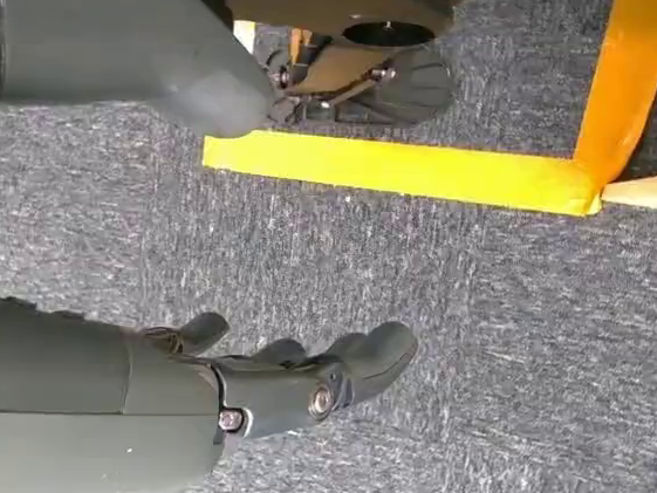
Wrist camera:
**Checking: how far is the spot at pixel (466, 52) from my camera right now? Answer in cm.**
Its depth is about 61.9 centimeters.

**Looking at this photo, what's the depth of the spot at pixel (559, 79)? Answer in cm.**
It's roughly 59.4 centimeters from the lens.

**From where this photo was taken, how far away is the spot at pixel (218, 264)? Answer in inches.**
About 29.6 inches from the camera.

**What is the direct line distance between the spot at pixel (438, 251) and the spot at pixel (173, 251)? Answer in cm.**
Straight line: 39.8 centimeters.

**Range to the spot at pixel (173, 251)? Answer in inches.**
I'd say 30.5 inches.

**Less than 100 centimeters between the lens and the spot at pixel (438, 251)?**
yes

